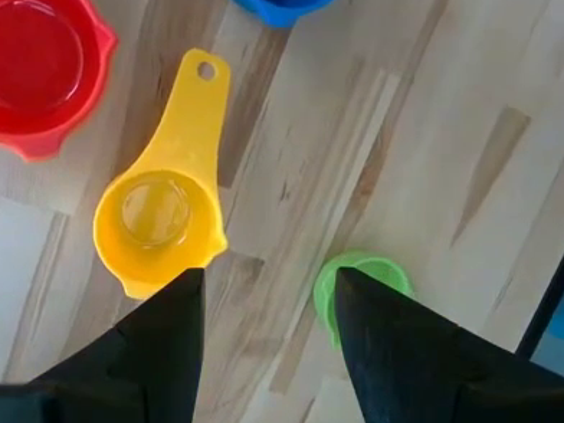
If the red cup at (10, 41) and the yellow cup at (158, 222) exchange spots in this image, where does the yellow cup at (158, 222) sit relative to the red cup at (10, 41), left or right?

Left

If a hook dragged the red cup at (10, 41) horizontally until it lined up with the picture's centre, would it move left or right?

Right

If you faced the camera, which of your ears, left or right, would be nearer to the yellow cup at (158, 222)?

Right

